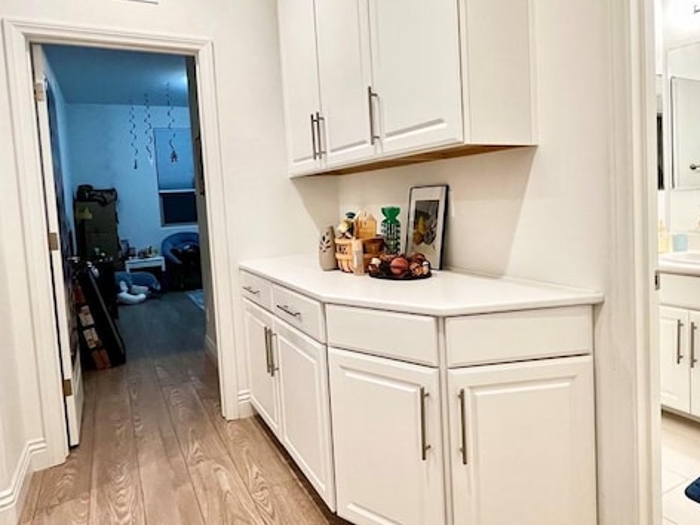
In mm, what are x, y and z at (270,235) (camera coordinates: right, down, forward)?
(-464, -170, 3017)

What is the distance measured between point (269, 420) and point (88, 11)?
2248 millimetres

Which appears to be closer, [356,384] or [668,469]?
[356,384]

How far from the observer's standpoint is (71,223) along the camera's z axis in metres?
6.00

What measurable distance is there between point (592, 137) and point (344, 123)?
1131 millimetres

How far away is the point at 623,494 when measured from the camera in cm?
146

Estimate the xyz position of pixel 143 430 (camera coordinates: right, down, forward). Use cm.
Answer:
(-112, 91, 291)

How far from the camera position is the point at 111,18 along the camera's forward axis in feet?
8.51

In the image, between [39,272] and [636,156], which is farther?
[39,272]

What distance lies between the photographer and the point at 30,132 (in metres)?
2.50

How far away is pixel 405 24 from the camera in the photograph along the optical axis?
171cm

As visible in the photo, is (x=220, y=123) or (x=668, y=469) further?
(x=220, y=123)

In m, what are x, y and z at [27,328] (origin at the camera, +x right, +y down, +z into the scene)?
(-1.55, 0.31, 2.59)

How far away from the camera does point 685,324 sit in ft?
7.69

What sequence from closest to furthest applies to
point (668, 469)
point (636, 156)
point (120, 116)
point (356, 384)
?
point (636, 156), point (356, 384), point (668, 469), point (120, 116)

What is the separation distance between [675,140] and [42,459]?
3793 millimetres

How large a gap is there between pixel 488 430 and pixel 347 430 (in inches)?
20.3

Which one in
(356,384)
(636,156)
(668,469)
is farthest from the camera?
(668,469)

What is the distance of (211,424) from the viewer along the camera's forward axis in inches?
115

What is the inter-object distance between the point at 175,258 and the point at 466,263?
597cm

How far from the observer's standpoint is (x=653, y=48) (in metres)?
1.26

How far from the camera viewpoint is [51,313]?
264cm

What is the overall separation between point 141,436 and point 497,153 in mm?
2364
